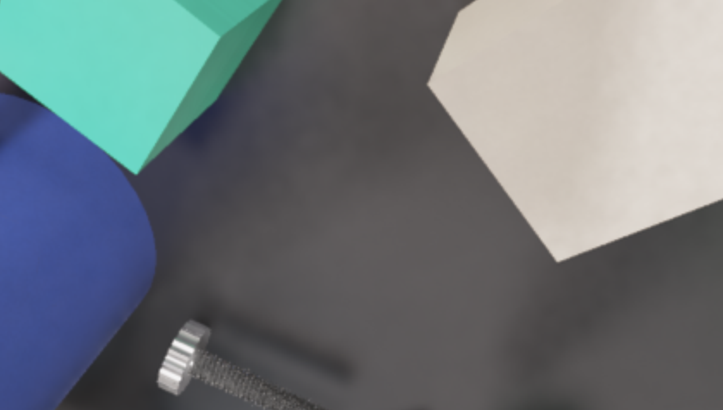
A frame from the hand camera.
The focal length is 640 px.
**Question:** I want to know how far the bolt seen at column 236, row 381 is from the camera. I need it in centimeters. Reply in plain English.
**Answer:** The camera sees the bolt seen at column 236, row 381 at a depth of 16.7 cm.

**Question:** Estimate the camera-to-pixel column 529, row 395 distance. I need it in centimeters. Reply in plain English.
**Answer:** Pixel column 529, row 395 appears at a camera distance of 15.8 cm.

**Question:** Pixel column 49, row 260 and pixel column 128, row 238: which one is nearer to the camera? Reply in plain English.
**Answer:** Of pixel column 49, row 260 and pixel column 128, row 238, the one in front from the camera's view is pixel column 49, row 260.

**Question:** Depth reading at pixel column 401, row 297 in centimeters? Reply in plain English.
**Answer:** Measured from the camera, pixel column 401, row 297 is 15.2 cm away.

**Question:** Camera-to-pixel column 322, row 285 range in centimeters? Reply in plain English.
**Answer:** Pixel column 322, row 285 appears at a camera distance of 15.6 cm.

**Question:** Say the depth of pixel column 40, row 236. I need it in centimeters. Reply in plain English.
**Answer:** The range from the camera to pixel column 40, row 236 is 12.9 cm.

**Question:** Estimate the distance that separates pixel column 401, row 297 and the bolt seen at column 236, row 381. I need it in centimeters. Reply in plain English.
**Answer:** The Euclidean distance from pixel column 401, row 297 to the bolt seen at column 236, row 381 measures 5.1 cm.

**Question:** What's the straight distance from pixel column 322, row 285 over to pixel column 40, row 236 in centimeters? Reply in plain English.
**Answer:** Going straight from pixel column 322, row 285 to pixel column 40, row 236 covers 6.5 cm.

